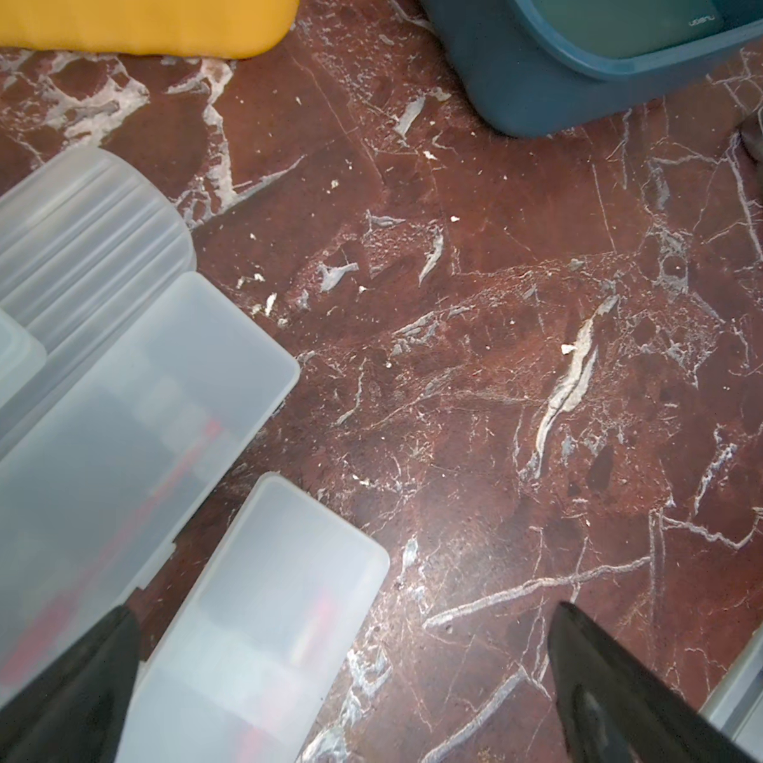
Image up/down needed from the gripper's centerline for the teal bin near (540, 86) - up
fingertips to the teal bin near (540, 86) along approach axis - 21.5 cm
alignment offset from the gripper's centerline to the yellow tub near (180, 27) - left: 7.8 cm, up: 13.7 cm
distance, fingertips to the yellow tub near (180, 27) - 24.9 cm
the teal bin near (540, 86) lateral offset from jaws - right: 10.9 cm
